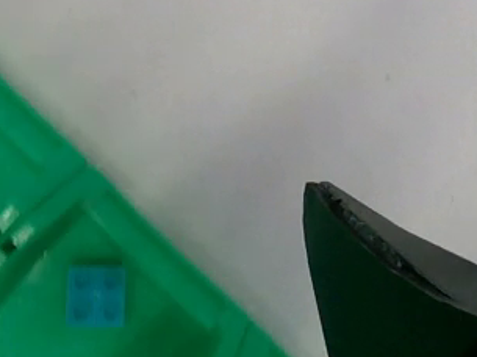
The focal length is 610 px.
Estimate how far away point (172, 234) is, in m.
0.363
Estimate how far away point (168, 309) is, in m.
0.353
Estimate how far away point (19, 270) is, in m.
0.346
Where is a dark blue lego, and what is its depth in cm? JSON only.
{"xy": [97, 287], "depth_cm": 33.1}
